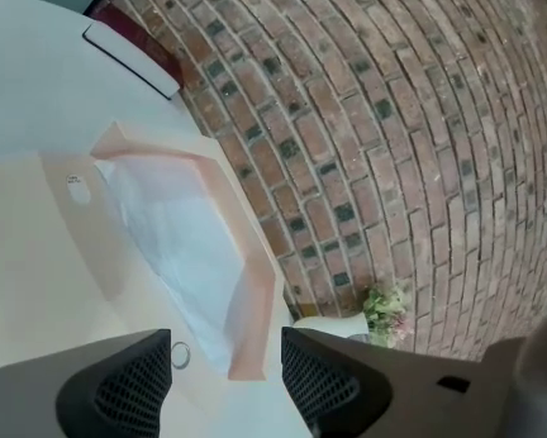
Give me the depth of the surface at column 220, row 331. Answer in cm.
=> about 25.5 centimeters
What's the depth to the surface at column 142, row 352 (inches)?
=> about 2.0 inches
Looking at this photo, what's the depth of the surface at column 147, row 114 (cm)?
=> about 29.6 centimeters
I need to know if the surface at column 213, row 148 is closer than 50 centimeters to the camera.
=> yes
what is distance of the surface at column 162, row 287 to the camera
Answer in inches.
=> about 7.6 inches
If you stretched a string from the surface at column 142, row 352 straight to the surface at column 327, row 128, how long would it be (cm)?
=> about 54.5 centimeters
